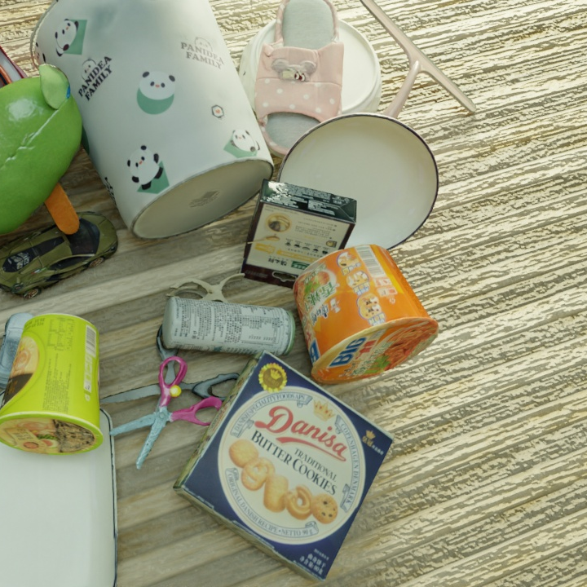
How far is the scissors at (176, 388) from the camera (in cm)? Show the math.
Edge pixels: (160, 329), (137, 468)
Real size across the line of sight ≈ 16.0 cm
Size in pixels = √((160 − 137)² + (468 − 329)²) = 141 px
Focal length ≈ 750 px
Distance from the camera = focal length × real size / size in pixels = 750 × 16.0 / 141 = 85.1 cm
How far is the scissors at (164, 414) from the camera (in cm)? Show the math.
Edge pixels: (138, 469), (215, 396)
Real size across the line of sight ≈ 11.7 cm
Size in pixels = √((215 − 138)² + (469 − 396)²) = 106 px
Distance from the camera = focal length × real size / size in pixels = 750 × 11.7 / 106 = 82.8 cm
